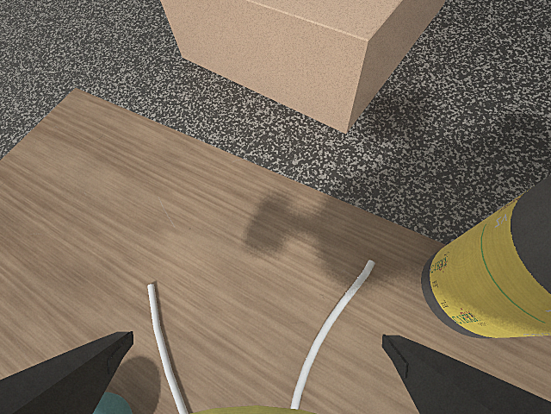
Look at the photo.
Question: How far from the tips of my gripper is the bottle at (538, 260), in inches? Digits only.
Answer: 4.2

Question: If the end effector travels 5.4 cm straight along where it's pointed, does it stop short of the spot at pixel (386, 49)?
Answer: Yes

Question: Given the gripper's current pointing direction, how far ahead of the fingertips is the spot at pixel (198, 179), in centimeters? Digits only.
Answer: 15.0

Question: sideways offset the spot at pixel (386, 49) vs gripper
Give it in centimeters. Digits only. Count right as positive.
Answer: 10.0

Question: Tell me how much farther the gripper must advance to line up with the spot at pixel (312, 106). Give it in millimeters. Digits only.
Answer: 159

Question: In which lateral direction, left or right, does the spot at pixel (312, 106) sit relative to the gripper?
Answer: right

